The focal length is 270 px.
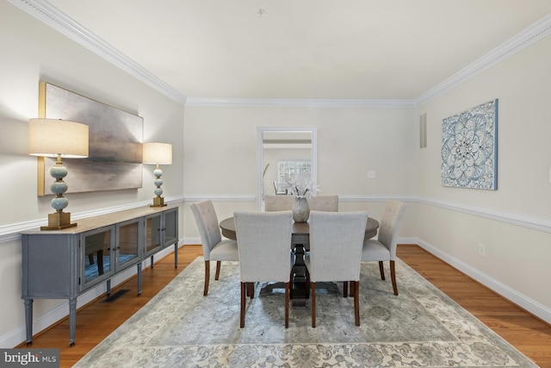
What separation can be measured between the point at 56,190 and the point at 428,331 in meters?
2.99

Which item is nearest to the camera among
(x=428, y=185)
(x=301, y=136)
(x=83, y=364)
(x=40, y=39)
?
(x=83, y=364)

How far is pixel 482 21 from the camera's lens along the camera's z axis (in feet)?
7.29

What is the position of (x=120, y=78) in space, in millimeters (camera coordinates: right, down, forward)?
(-1734, -1179, 2975)

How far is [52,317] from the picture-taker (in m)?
2.15

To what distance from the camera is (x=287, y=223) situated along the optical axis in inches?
79.5

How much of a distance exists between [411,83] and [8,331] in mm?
4855

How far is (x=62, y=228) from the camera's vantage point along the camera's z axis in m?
1.91

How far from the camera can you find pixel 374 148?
15.0 ft

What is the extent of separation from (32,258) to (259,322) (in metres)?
1.72

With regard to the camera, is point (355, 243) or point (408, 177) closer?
point (355, 243)

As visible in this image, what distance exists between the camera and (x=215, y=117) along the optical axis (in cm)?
455

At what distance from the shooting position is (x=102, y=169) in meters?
2.63

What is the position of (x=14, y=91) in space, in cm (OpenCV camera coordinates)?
(-183, -64, 185)

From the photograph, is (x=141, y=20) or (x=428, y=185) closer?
(x=141, y=20)

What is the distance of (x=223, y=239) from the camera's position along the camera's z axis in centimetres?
464

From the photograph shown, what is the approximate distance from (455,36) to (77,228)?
3565mm

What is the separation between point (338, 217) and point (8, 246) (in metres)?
2.33

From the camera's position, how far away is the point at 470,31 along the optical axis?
7.77ft

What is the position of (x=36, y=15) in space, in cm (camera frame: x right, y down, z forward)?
(-180, -127, 199)

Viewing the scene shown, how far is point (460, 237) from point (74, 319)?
13.4ft

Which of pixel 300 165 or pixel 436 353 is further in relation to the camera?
pixel 300 165

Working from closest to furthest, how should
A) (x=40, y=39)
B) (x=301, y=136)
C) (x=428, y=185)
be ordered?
(x=40, y=39)
(x=428, y=185)
(x=301, y=136)
